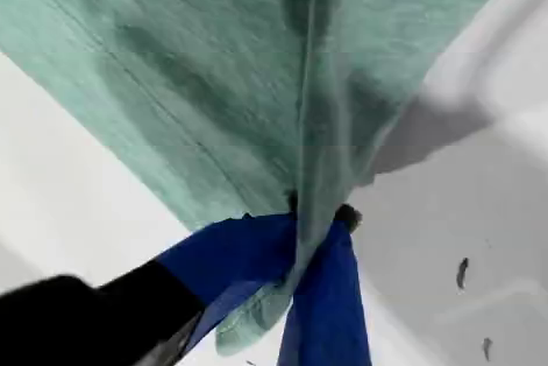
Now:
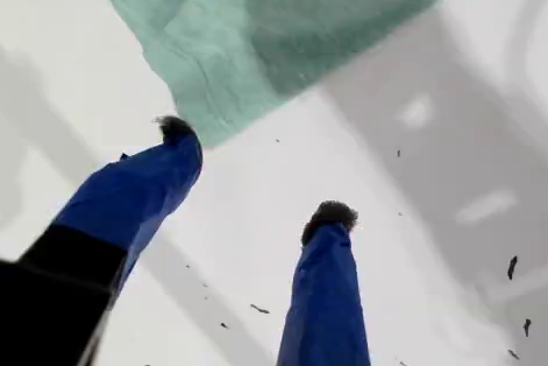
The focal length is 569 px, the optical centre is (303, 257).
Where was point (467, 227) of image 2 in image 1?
[402, 226]
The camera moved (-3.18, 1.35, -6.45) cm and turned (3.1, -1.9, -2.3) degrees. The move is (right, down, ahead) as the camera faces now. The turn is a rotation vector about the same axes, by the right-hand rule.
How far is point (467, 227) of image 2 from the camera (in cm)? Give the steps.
In image 1: (402, 226)
Lens distortion: small
Without the rotation = (402, 226) rotated by (-3.1, 1.9, 2.3) degrees = (422, 261)
Parallax in x = 422 − 467 = -45 px
Pixels from centre = 422 − 303 = 119 px
Depth = (focal length × move right − pixels from centre × move ahead) / parallax = (569 × (-3.18) − 119 × (-6.45)) / (-45) = (-1809.42 − (-767.55)) / (-45) = -1041.87 / (-45) = 23.2 cm
